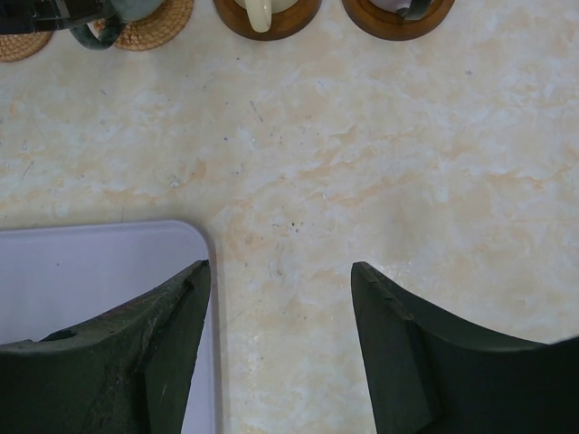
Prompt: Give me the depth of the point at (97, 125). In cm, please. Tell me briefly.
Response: Somewhere near 34 cm.

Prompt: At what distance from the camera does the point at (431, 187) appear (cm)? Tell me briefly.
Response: 32 cm, roughly.

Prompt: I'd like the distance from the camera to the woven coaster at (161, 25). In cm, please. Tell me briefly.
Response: Maybe 34 cm.

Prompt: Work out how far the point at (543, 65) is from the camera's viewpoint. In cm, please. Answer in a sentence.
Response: It's about 33 cm away.

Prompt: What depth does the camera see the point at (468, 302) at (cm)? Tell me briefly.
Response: Estimated at 30 cm.

